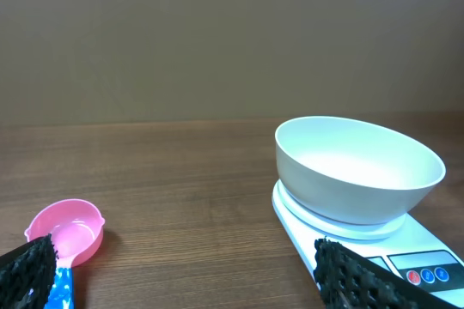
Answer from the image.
[request] Which border of the image, right or left, is farther from the white scale located at <398, 244>?
Options: right | left
[reply] left
[request] From the camera's view, which way, left or right, would the pink scoop located at <71, 219> need to slide to meet the gripper?
Options: left | right
[reply] right
[request] To drop the pink scoop located at <71, 219> out of the shot soonest, which way should the camera pan, left or right?
Options: right | left
[reply] right
